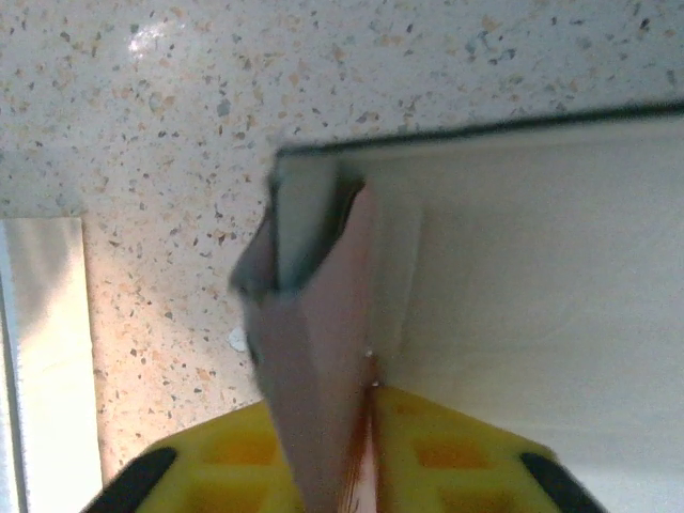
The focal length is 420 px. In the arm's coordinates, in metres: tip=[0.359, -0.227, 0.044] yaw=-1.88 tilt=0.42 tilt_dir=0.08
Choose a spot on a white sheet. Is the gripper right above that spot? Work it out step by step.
White sheet: pixel (43, 353)
Where the gripper would land: (364, 366)
Offset right in the image ≈ -0.095 m
Offset up in the image ≈ 0.003 m
Image right, in the arm's axes = (cos(yaw), sin(yaw)) = (cos(-1.88), sin(-1.88)) = (-0.304, -0.953)
Image up, in the arm's axes = (-sin(yaw), cos(yaw)) = (0.953, -0.304)
Move = offset right × image right + offset up × image up = -0.095 × (-0.304, -0.953) + 0.003 × (0.953, -0.304) = (0.032, 0.090) m
New position = tip + move = (0.359, -0.227) + (0.032, 0.090) = (0.391, -0.137) m
Length of the move = √(0.032² + 0.090²) = 0.096 m
Lined up (within 0.02 m)? 0.096 ≥ 0.02, so no
